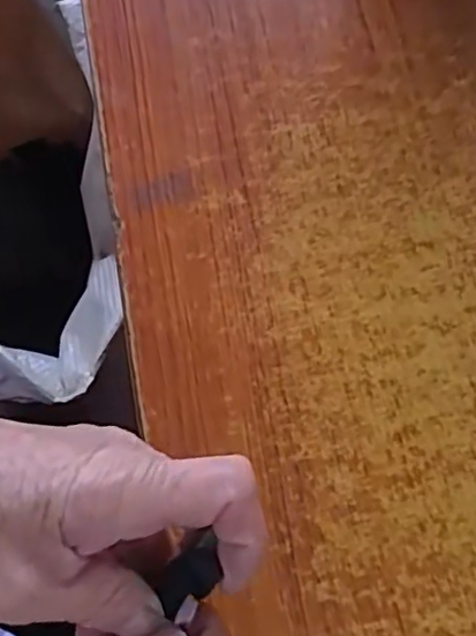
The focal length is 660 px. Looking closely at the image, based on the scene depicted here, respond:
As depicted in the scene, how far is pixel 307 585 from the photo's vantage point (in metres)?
0.30

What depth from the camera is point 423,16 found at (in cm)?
37.0

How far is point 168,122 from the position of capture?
348 millimetres

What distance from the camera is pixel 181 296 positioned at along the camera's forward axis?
12.78 inches

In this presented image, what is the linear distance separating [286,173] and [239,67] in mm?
68

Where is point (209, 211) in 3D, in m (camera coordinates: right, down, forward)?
(-0.015, -0.055, 0.336)

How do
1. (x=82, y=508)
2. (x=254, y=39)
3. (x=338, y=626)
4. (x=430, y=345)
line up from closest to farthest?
1. (x=82, y=508)
2. (x=338, y=626)
3. (x=430, y=345)
4. (x=254, y=39)

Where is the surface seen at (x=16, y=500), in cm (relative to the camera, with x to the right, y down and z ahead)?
(-6.9, 5.6, 20.8)

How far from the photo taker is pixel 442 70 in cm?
36.3

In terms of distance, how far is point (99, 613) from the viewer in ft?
0.75

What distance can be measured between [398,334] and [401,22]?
180mm

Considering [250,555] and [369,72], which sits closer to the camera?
[250,555]

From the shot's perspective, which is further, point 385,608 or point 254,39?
point 254,39

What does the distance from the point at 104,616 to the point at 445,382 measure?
18.4cm

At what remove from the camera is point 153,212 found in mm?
335

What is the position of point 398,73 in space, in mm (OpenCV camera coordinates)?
(88, -136, 360)

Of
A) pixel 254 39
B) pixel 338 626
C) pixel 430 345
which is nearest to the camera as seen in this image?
pixel 338 626

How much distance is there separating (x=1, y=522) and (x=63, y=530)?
0.063 feet

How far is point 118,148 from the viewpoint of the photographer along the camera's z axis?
0.34m

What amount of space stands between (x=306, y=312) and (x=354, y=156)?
89 mm

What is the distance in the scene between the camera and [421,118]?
13.97 inches

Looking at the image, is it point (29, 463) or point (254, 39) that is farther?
point (254, 39)

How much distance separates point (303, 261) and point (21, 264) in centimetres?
64.9
